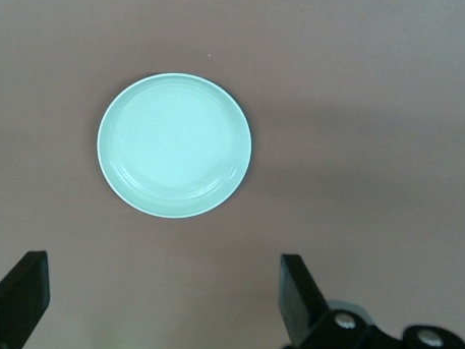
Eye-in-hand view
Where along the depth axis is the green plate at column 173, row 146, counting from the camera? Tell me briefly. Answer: The green plate at column 173, row 146 appears at a camera distance of 53.2 centimetres.
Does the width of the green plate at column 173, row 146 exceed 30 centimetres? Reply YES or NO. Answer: NO.
